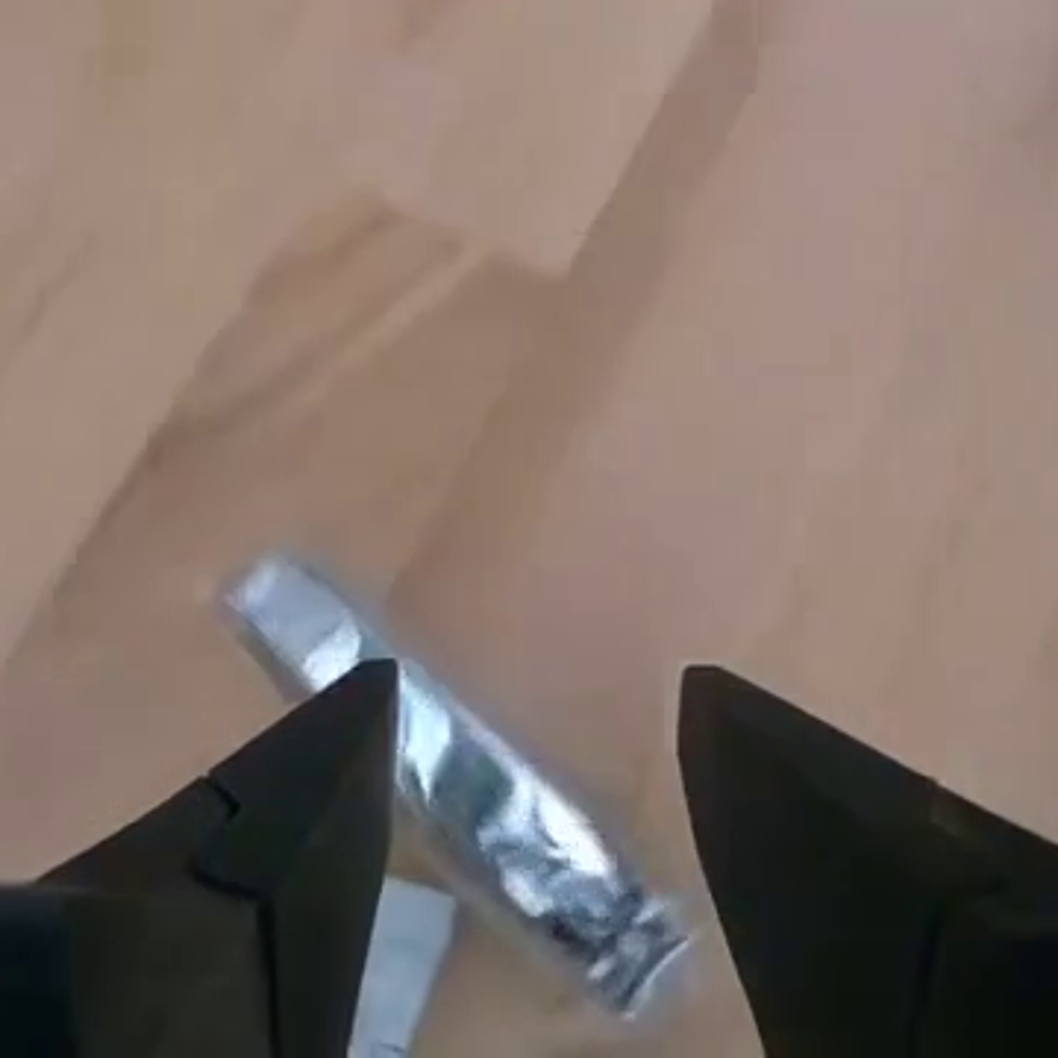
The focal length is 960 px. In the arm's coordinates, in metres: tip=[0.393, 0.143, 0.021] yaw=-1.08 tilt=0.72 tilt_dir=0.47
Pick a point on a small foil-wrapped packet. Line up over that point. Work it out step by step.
Small foil-wrapped packet: at (448, 780)
Spot straight below the gripper: (536, 739)
Offset right in the image: about -0.013 m
Offset up in the image: about -0.007 m
Image right, in the arm's axes = (cos(yaw), sin(yaw)) = (cos(-1.08), sin(-1.08)) = (0.471, -0.882)
Image up, in the arm's axes = (-sin(yaw), cos(yaw)) = (0.882, 0.471)
Move = offset right * image right + offset up * image up = -0.013 * (0.471, -0.882) + (-0.007) * (0.882, 0.471) = (-0.012, 0.008) m
Goal = tip + move = (0.393, 0.143) + (-0.012, 0.008) = (0.381, 0.151) m
Distance to move = sqrt((-0.012)^2 + 0.008^2) = 0.014 m
Already lined up (within 0.02 m)? 0.014 < 0.02, so yes
